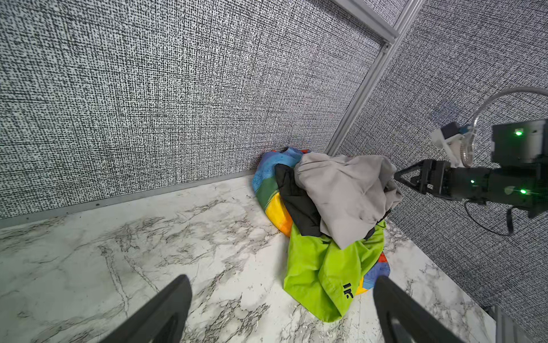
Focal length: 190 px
On screen, is the lime-green cloth at pixel <322, 267> positioned down or up compared with the black garment at pixel <299, 205>? down
Say whether the rainbow-striped cloth at pixel <265, 186> appears up or down from the lime-green cloth at pixel <322, 267> in the image. up
Toward which side of the picture must the black garment at pixel <299, 205> be pushed to come into line with the gripper? left
